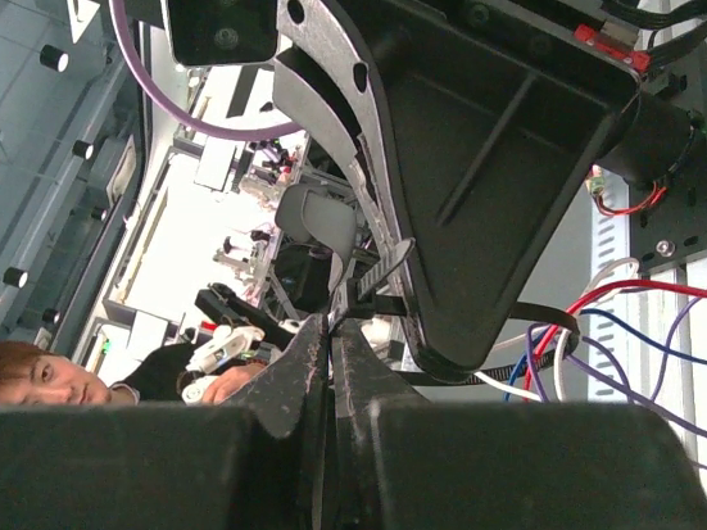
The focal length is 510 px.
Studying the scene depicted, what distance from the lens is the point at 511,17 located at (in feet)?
0.419

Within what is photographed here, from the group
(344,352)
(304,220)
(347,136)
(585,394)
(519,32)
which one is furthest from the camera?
(304,220)

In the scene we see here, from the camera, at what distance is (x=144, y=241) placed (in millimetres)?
3455

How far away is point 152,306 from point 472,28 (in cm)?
347.7

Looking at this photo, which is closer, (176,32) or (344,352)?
(344,352)

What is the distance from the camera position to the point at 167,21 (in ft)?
0.570

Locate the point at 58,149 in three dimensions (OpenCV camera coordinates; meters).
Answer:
(-2.609, -1.021, 4.320)

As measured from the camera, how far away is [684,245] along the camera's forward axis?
1.186ft

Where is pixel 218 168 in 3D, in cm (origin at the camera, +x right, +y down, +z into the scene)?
(-95.8, -68.3, 353.7)

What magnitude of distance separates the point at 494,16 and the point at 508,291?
7.2cm

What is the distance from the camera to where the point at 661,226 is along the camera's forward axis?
38.4 cm

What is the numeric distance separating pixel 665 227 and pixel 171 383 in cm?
88.9

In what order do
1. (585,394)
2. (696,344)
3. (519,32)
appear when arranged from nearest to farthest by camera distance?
(519,32) < (696,344) < (585,394)

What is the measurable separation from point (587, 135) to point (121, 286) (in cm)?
363.2

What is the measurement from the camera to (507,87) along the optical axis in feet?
0.441

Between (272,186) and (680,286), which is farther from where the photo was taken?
(272,186)

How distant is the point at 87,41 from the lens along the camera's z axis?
450.0 centimetres

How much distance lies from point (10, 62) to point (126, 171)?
1251 mm

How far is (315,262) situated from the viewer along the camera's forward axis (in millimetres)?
3558

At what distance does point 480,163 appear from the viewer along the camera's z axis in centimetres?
12.8

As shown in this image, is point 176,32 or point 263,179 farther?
point 263,179

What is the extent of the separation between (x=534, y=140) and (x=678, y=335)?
0.956 ft

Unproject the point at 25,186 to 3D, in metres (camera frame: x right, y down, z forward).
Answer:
(-2.861, -0.681, 4.244)
